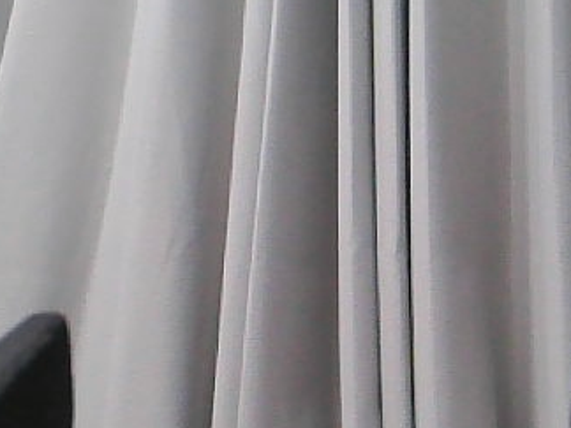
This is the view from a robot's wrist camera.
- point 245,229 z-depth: 28.5 in
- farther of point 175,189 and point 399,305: point 175,189
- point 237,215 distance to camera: 29.0 in
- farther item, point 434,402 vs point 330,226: point 330,226
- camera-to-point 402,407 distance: 25.0 in
